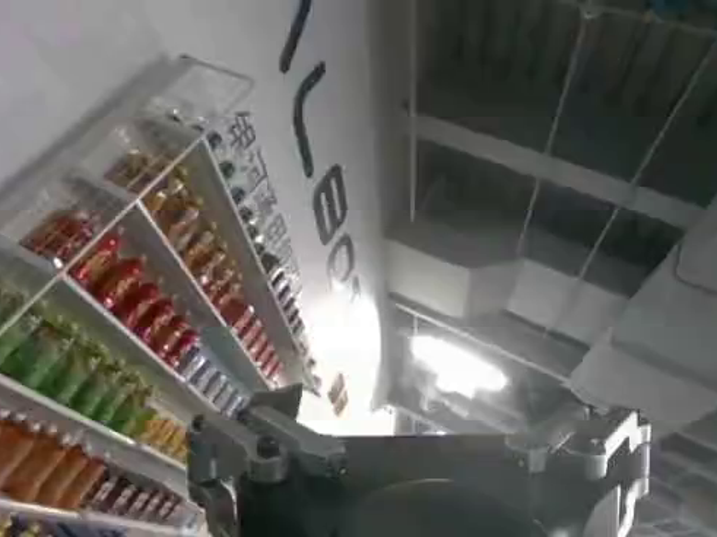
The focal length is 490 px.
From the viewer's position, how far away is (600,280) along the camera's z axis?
4.375 m

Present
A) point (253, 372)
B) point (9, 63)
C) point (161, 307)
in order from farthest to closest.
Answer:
point (253, 372) > point (161, 307) > point (9, 63)

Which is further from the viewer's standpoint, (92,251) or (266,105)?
(266,105)

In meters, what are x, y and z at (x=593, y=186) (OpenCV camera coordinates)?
(1.822, -0.638, 3.634)

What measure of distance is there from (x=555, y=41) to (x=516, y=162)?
0.945 m

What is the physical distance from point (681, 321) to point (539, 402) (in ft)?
10.972

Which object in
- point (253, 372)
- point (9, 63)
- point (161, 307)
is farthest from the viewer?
point (253, 372)

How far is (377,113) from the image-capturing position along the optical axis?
371.1cm

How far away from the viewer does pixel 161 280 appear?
7.069ft

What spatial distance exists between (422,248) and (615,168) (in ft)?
6.327

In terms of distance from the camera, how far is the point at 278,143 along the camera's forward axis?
2.788 metres

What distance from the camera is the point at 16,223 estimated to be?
166.5cm

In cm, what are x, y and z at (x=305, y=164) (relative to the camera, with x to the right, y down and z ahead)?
(-32.9, -66.3, 312.7)

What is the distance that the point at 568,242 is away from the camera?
4689 millimetres

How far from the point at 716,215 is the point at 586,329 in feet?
7.493

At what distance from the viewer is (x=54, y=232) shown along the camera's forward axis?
5.551ft

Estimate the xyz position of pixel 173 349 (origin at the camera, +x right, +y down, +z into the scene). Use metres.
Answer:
(-0.886, 0.390, 2.370)

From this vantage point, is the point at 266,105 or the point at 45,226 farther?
the point at 266,105

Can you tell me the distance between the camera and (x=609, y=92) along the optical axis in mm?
3719

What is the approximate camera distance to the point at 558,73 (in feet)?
12.608

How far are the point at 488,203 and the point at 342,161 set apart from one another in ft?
7.024

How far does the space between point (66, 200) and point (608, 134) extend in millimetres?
3656

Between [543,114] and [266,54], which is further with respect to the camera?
[543,114]
